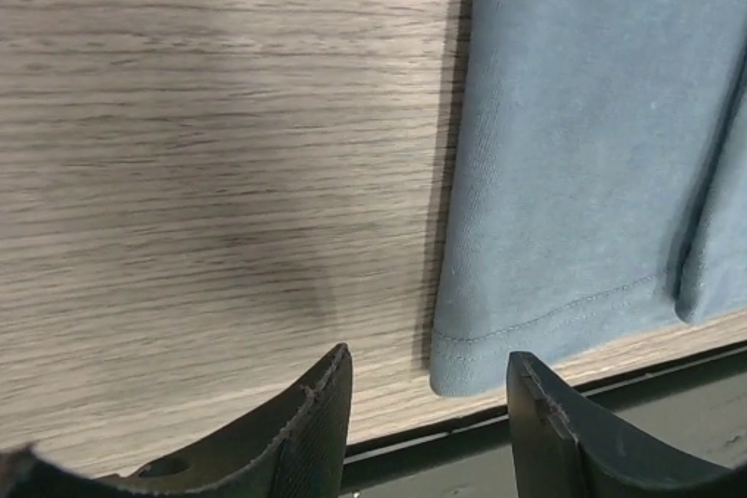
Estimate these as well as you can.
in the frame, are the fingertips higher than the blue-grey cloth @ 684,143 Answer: No.
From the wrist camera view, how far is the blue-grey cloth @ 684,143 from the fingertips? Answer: 10.5 cm.
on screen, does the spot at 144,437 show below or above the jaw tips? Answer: Below.
